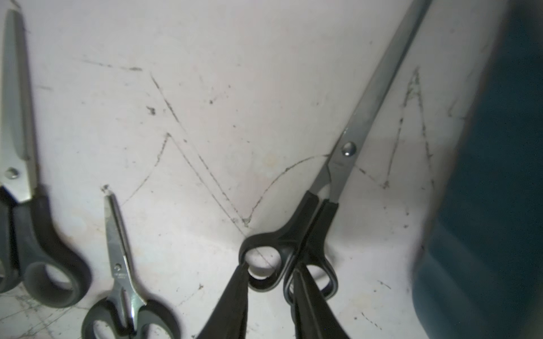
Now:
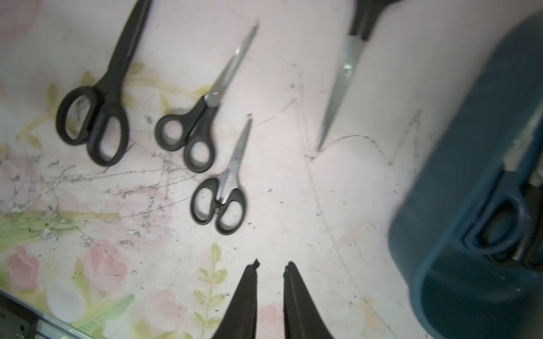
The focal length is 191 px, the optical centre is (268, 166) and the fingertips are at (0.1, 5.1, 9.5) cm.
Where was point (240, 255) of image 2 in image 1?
out of view
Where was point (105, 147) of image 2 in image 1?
out of view
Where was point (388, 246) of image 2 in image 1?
[414, 306]
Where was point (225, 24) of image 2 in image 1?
out of view
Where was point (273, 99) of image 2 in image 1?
[129, 147]
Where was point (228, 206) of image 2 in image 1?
[147, 330]
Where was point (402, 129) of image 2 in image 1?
[394, 118]
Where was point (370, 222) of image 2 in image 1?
[378, 280]
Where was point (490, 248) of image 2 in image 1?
out of view
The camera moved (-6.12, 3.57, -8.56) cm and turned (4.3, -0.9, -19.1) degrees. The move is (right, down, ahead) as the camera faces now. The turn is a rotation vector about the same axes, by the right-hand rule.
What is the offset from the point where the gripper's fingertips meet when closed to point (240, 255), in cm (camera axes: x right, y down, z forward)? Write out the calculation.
Match in image 1: out of view, so can't triangulate
Depth by eye ≈ 21.6 cm
Right of the camera ≈ -3.2 cm
Down from the camera ≈ 9.4 cm
From the fingertips = (right, down, depth) − fingertips = (-3.2, 9.4, 21.6) − (0.1, 5.1, 9.5) = (-3.3, 4.3, 12.1) cm
Between the fingers? no
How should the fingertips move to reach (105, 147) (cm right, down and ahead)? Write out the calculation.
Match in image 1: out of view, so can't triangulate
Depth by eye ≈ 20.6 cm
Right of the camera ≈ -17.7 cm
Down from the camera ≈ -1.9 cm
From the fingertips = (right, down, depth) − fingertips = (-17.7, -1.9, 20.6) − (0.1, 5.1, 9.5) = (-17.8, -7.0, 11.1) cm
Between the fingers? no
